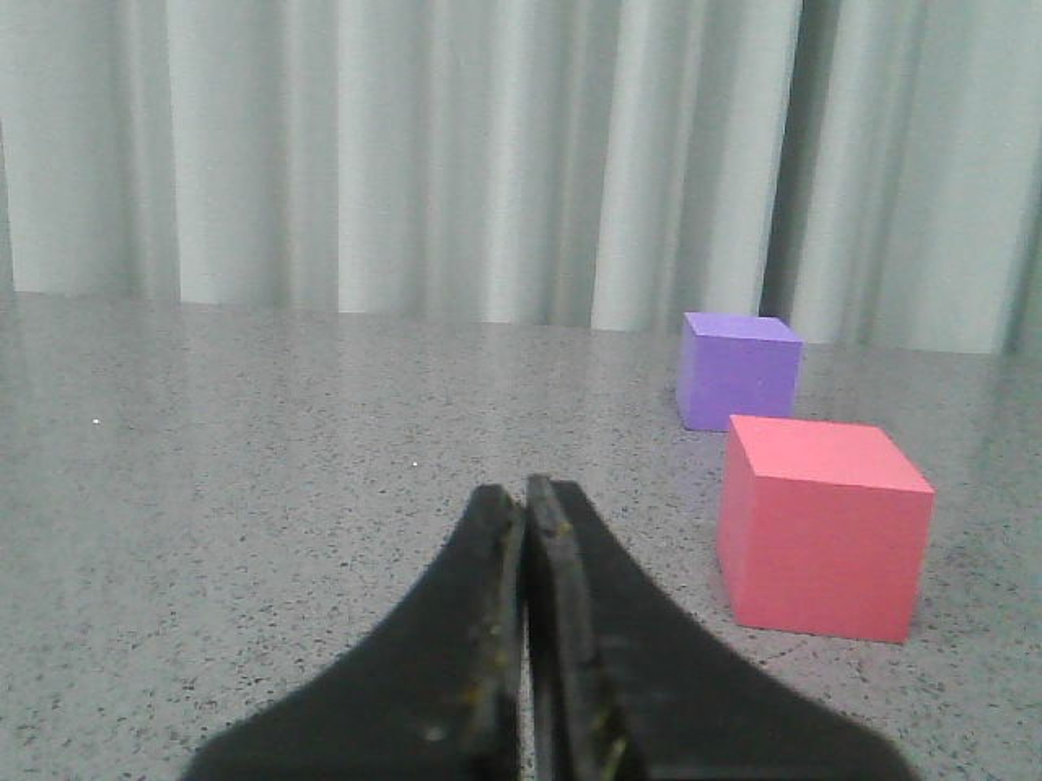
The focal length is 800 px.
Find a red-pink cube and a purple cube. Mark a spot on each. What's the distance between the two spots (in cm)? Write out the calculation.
Red-pink cube: pixel (826, 508), depth ≈ 27.9 cm
Purple cube: pixel (739, 358), depth ≈ 47.0 cm
Difference in the image plane ≈ 5.6 cm
Depth difference = 47.0 − 27.9 = 19.1 cm
Total distance = √(difference in the image plane² + depth difference²) = √(5.6² + 19.1²) = 19.9 cm
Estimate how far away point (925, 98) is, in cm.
67.9
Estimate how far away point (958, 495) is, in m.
0.415
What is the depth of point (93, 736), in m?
0.229
